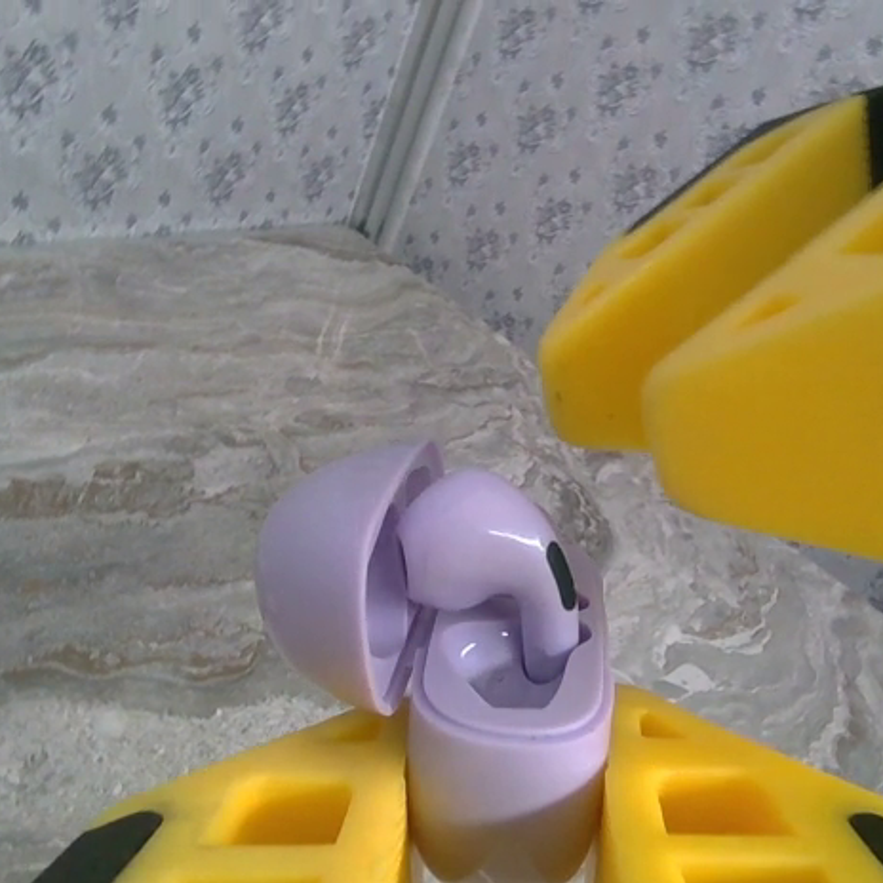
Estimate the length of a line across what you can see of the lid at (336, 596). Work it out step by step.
Actual span ≈ 2.5 cm
Edge pixels: (322, 687), (359, 454)
Span in the image = √((359 − 322)² + (687 − 454)²) = 236 px
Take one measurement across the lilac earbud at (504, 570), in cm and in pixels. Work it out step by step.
Actual span ≈ 2.2 cm
Edge pixels: (410, 507), (577, 619)
Span in the image = √((577 − 410)² + (619 − 507)²) = 201 px
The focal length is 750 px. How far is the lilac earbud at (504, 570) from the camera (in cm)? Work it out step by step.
Depth = focal length × actual span / span in the image = 750 × 2.2 / 201 = 8.2 cm
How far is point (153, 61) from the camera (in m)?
0.53
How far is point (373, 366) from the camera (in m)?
0.57
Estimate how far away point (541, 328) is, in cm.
77.3
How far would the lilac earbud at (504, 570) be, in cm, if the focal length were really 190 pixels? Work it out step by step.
Depth = focal length × actual span / span in the image = 190 × 2.2 / 201 = 2.1 cm
